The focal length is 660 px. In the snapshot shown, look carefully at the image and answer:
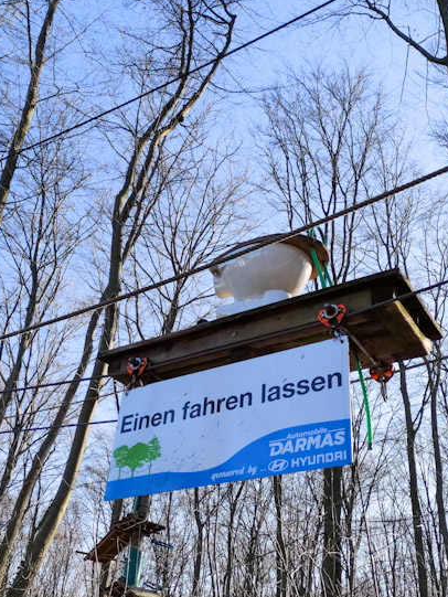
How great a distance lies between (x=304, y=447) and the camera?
294 cm

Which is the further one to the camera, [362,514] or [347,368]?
[362,514]

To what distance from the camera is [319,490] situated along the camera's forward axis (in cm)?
988

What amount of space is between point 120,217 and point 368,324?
256 inches

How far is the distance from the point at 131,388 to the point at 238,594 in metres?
6.75

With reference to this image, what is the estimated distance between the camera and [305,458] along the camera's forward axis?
2.89 meters

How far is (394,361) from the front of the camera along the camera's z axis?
3.45m

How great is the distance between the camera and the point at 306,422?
3.00 m

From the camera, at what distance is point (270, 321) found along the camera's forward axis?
11.7 feet

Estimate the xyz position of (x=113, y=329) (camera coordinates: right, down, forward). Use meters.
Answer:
(-1.39, 0.39, 8.34)

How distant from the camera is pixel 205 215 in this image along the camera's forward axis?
12397mm

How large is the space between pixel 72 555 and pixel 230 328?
2693 cm

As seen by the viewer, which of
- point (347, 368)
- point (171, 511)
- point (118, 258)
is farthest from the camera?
point (171, 511)

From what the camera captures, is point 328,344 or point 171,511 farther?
point 171,511

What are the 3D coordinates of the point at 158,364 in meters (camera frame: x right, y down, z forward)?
(-0.39, 0.39, 3.91)

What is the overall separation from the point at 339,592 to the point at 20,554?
23.9 feet

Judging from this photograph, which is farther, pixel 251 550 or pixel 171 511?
pixel 171 511

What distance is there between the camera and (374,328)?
326 cm

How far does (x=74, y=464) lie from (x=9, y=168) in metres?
3.85

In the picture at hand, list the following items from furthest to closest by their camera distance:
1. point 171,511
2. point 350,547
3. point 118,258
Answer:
point 171,511 > point 118,258 > point 350,547

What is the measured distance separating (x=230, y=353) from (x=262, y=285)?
45 cm

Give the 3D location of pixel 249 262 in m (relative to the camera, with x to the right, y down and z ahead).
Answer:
(0.15, -0.21, 3.86)

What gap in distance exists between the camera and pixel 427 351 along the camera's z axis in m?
3.34
